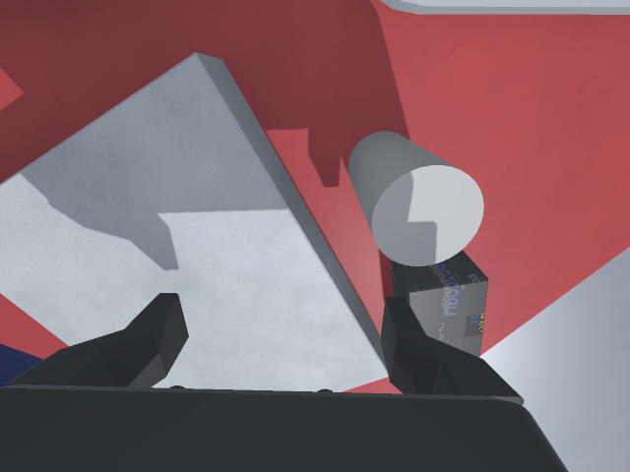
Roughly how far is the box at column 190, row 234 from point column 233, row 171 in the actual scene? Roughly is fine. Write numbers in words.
Four centimetres.
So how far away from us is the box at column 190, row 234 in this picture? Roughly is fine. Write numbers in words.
Thirteen centimetres.
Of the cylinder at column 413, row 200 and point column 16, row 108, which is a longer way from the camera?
Point column 16, row 108.
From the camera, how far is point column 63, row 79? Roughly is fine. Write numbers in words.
Thirteen centimetres.
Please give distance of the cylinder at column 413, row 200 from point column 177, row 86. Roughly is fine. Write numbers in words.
Nine centimetres.
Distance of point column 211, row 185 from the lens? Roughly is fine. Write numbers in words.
Twelve centimetres.
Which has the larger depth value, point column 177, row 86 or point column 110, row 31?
Point column 110, row 31.
